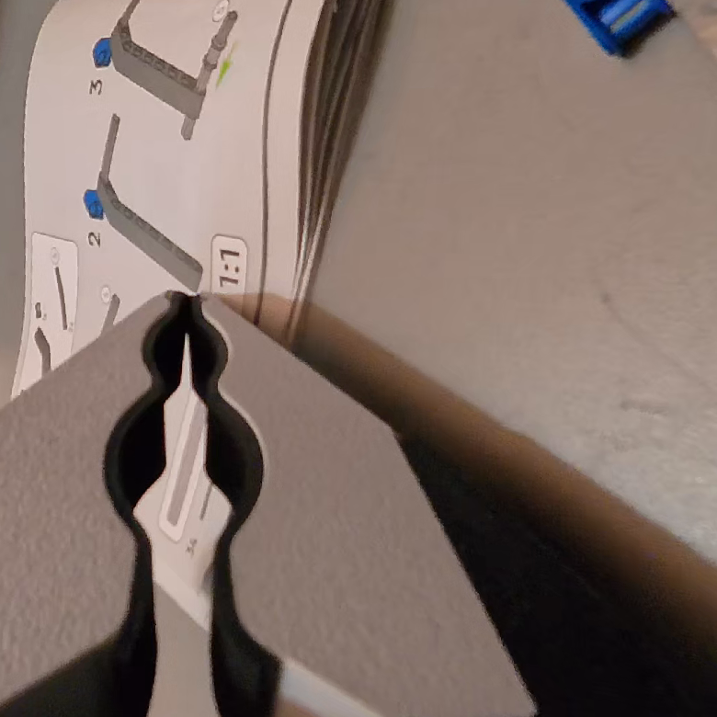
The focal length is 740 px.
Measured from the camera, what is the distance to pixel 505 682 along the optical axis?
72 millimetres

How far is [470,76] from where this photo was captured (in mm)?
121

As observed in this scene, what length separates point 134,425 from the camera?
0.313 ft

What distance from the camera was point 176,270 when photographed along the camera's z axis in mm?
155

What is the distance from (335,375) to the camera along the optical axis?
0.130 m

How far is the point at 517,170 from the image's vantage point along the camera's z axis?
4.49 inches
